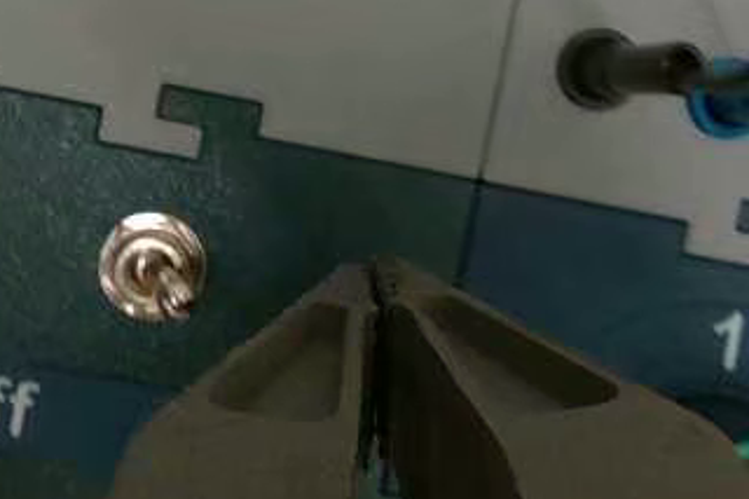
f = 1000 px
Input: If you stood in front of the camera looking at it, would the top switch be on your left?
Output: no
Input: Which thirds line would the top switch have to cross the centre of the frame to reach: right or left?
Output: right
